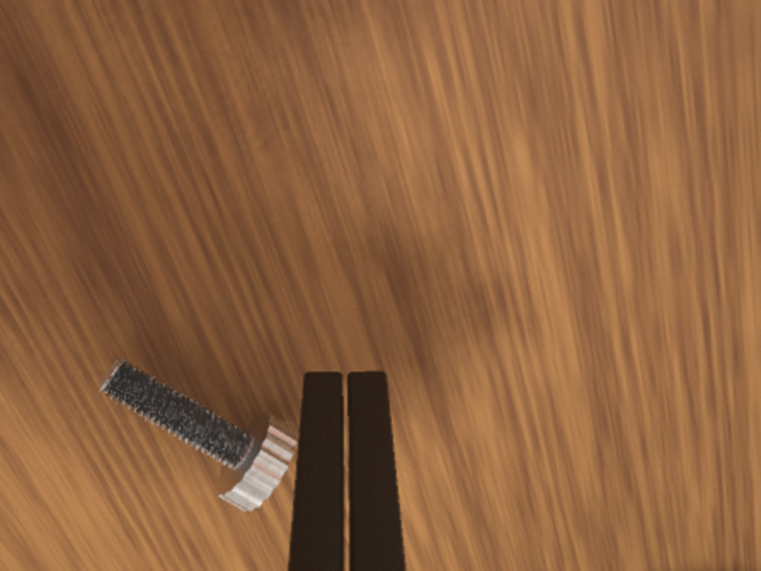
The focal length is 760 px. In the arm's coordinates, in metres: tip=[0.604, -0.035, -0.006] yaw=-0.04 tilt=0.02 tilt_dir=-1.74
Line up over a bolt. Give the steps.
Bolt: pixel (222, 440)
Where the gripper would land: (345, 290)
Gap right in the image ≈ -0.030 m
Gap up in the image ≈ -0.033 m
Image right, in the arm's axes = (cos(yaw), sin(yaw)) = (cos(-0.04), sin(-0.04)) = (0.999, -0.040)
Image up, in the arm's axes = (-sin(yaw), cos(yaw)) = (0.040, 0.999)
Move = gap right × image right + gap up × image up = -0.030 × (0.999, -0.040) + (-0.033) × (0.040, 0.999) = (-0.031, -0.032) m
Target = tip + move = (0.604, -0.035) + (-0.031, -0.032) = (0.573, -0.067) m
Distance to move = √((-0.031)² + (-0.032)²) = 0.045 m
Lined up before moving (within 0.02 m)? 0.045 ≥ 0.02, so no
